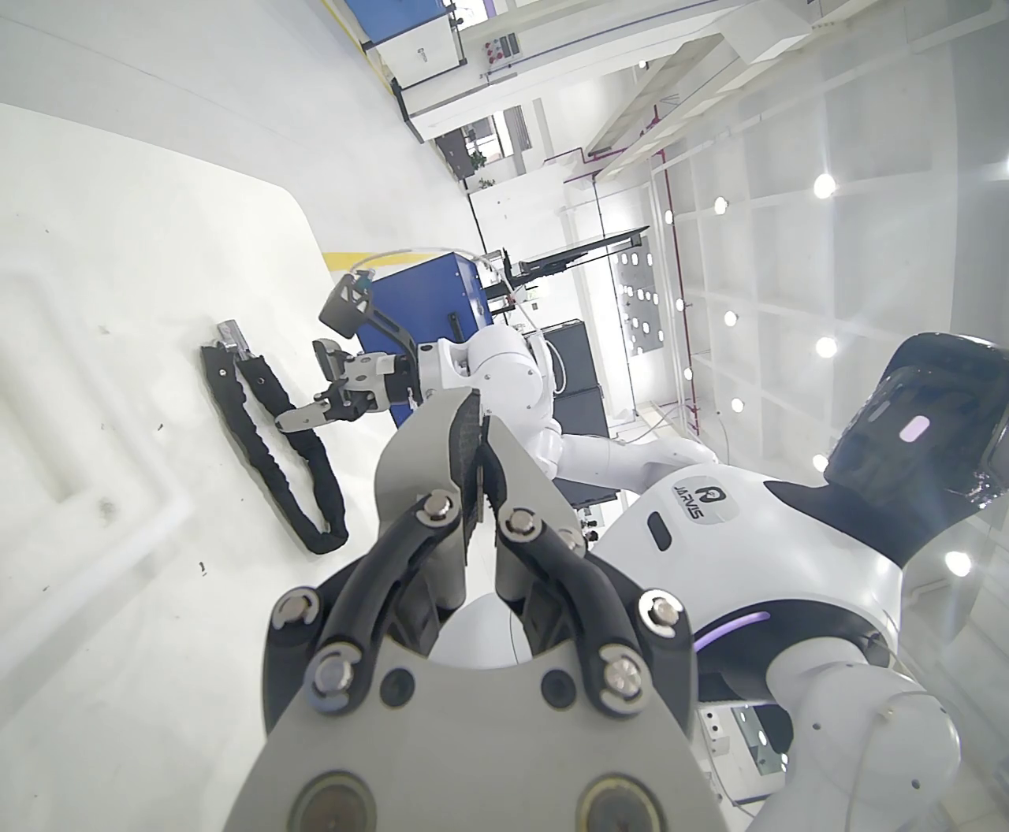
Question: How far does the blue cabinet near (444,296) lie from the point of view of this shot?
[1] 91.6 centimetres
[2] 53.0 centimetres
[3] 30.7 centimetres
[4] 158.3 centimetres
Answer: [1] 91.6 centimetres

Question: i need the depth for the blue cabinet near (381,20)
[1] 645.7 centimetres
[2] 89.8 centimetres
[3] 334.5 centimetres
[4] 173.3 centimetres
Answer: [3] 334.5 centimetres

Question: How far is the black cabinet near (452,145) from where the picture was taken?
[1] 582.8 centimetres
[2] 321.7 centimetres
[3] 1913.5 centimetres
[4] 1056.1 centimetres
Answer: [1] 582.8 centimetres

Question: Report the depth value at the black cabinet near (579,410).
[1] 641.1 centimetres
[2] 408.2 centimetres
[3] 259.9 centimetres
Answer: [2] 408.2 centimetres

